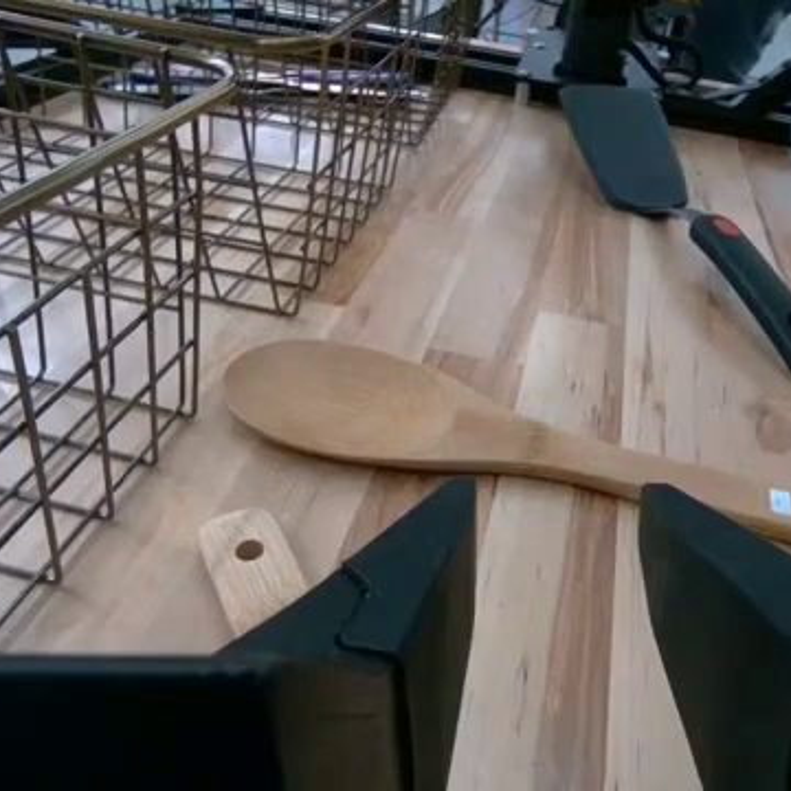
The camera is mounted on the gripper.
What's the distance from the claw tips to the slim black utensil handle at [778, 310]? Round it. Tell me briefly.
29 cm, roughly.
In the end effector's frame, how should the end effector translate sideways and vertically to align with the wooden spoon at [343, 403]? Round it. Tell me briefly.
Shift 7 cm to the left and 4 cm down.
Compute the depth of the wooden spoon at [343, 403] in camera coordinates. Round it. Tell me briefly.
The camera is 29 cm from the wooden spoon at [343, 403].
